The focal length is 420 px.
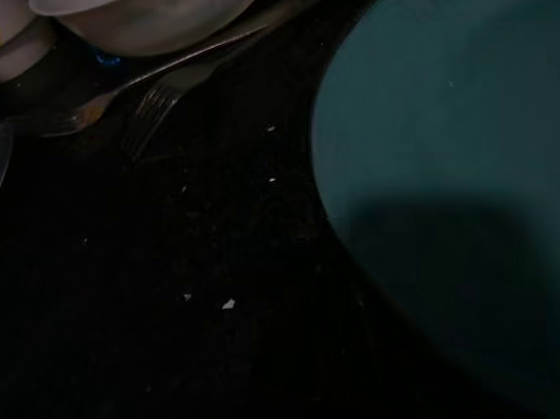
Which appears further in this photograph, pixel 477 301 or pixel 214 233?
pixel 214 233

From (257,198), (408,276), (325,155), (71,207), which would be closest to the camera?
(408,276)

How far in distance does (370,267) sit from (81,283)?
12.2cm

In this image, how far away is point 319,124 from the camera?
11.5cm

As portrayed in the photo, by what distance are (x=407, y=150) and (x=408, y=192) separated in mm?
14

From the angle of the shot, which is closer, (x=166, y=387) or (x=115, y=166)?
(x=166, y=387)

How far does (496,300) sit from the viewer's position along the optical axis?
85 millimetres

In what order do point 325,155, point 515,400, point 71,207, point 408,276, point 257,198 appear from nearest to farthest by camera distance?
point 515,400, point 408,276, point 325,155, point 257,198, point 71,207

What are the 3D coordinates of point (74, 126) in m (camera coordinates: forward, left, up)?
(0.224, 0.110, 0.045)

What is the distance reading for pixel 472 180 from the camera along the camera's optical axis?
10.5 cm

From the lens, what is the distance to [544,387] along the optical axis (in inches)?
2.68

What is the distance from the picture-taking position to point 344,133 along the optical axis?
11.6cm

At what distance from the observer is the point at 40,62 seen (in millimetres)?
296

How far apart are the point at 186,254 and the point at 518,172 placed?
0.104 meters

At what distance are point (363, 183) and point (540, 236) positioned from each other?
0.043 m

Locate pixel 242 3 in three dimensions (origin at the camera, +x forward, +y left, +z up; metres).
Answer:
(0.218, 0.020, 0.110)

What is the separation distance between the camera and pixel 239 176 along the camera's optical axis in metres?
0.162

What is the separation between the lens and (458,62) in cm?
12.6

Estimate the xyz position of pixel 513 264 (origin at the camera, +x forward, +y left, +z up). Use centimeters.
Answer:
(9.1, -5.2, -1.2)

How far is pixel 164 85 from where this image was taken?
0.683ft

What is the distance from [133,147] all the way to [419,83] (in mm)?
134

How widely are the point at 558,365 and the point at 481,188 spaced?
0.148 ft

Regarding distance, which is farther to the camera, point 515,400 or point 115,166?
point 115,166
